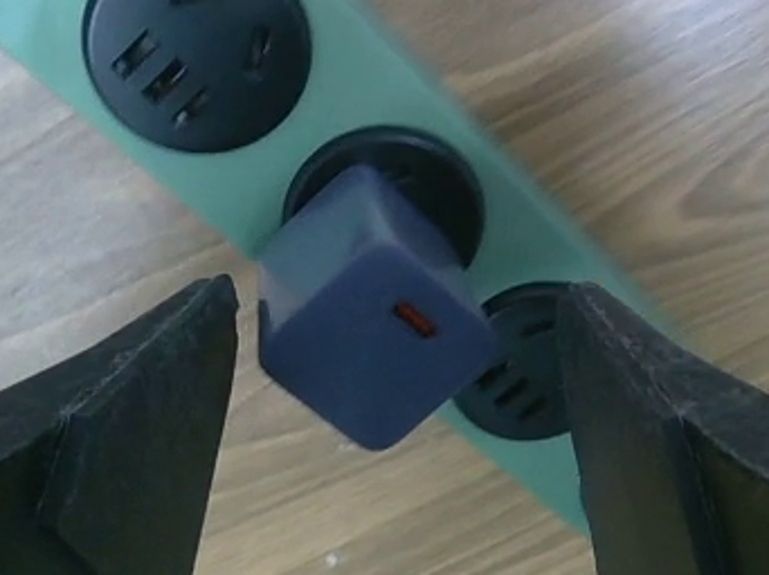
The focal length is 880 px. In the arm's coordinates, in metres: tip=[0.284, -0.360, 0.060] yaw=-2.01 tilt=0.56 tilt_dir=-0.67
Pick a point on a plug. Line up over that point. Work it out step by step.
Plug: pixel (369, 322)
Spot straight below the gripper: (396, 297)
Gap right in the picture ~ -0.006 m
Gap up in the picture ~ 0.006 m, after correcting for the viewing angle (in raw pixels, the point is below the landing spot)
Picture right, in the arm's axes = (cos(yaw), sin(yaw)) = (cos(-2.01), sin(-2.01)) = (-0.425, -0.905)
Picture up, in the arm's axes = (-sin(yaw), cos(yaw)) = (0.905, -0.425)
Move = gap right * picture right + gap up * picture up = -0.006 * (-0.425, -0.905) + 0.006 * (0.905, -0.425) = (0.008, 0.003) m
New position = tip + move = (0.284, -0.360) + (0.008, 0.003) = (0.292, -0.357) m
Distance to move = sqrt(0.008**2 + 0.003**2) = 0.009 m
Lined up before the move (within 0.02 m)? 0.009 < 0.02, so yes
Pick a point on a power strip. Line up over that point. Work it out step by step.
Power strip: pixel (345, 88)
Spot straight below the gripper: (396, 297)
Gap right in the picture ~ -0.006 m
Gap up in the picture ~ 0.032 m
Picture right, in the arm's axes = (cos(yaw), sin(yaw)) = (cos(-2.01), sin(-2.01)) = (-0.425, -0.905)
Picture up, in the arm's axes = (-sin(yaw), cos(yaw)) = (0.905, -0.425)
Move = gap right * picture right + gap up * picture up = -0.006 * (-0.425, -0.905) + 0.032 * (0.905, -0.425) = (0.032, -0.008) m
New position = tip + move = (0.284, -0.360) + (0.032, -0.008) = (0.316, -0.368) m
Distance to move = sqrt(0.032**2 + (-0.008)**2) = 0.033 m
Lined up before the move (within 0.02 m)? 0.033 >= 0.02, so no
